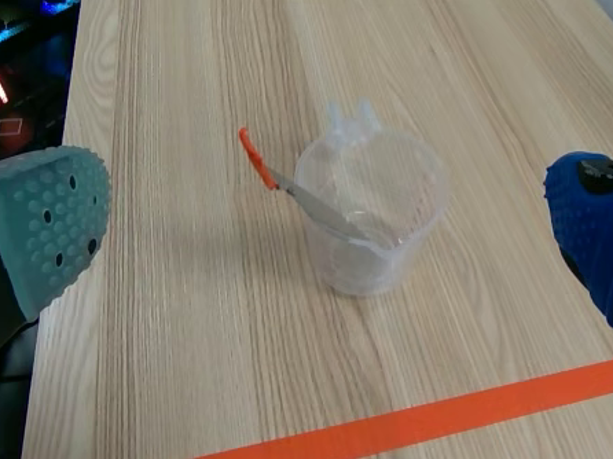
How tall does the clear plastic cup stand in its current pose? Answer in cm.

8.1 centimetres

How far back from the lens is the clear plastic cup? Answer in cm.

39.7 centimetres

